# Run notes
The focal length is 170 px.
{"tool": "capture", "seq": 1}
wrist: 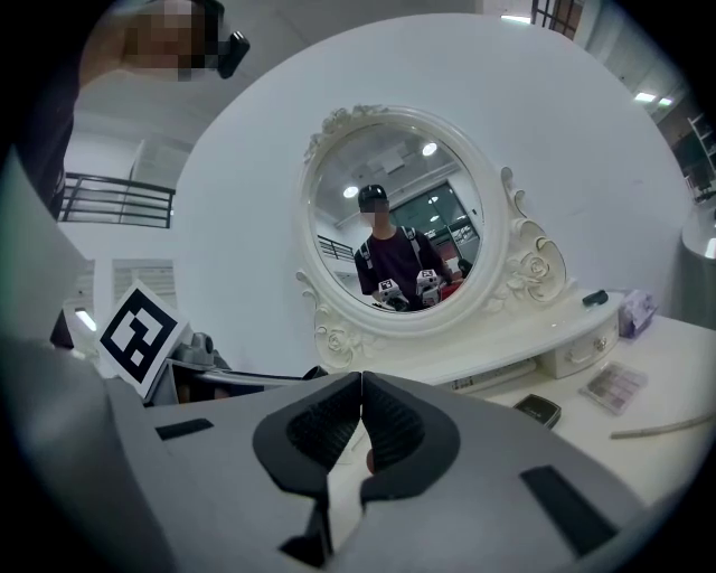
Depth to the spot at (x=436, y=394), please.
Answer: 0.072 meters
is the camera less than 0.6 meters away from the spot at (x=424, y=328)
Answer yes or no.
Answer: Yes
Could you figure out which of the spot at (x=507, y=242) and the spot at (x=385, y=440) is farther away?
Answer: The spot at (x=507, y=242)
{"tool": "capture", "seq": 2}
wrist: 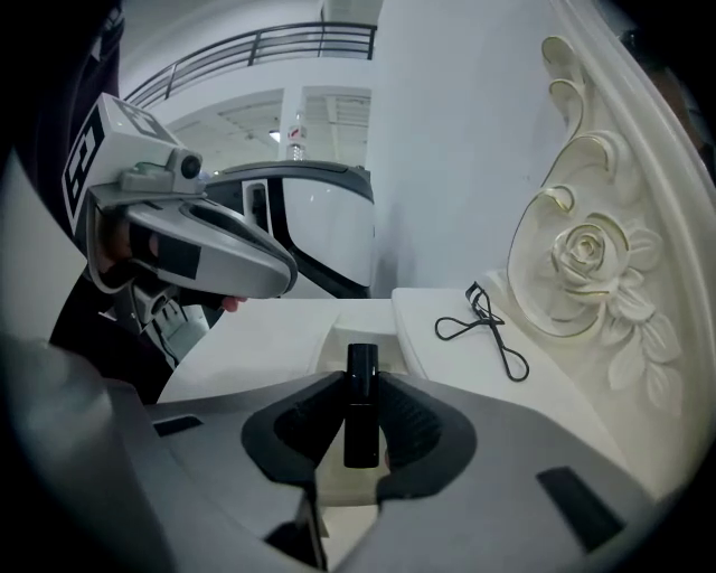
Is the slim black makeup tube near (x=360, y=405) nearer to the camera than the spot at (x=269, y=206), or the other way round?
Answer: The slim black makeup tube near (x=360, y=405)
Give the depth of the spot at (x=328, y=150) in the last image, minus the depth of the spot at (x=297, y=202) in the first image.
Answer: 1.714 meters
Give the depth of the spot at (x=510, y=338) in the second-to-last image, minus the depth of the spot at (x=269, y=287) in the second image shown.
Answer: 0.171 meters
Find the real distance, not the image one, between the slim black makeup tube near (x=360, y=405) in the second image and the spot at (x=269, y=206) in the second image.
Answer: 0.465 meters
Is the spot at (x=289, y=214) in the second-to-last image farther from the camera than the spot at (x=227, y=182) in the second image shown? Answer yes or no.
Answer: Yes
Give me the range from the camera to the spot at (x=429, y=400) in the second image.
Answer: 0.065 meters
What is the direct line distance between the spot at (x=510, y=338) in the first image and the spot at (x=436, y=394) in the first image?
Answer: 0.316 meters
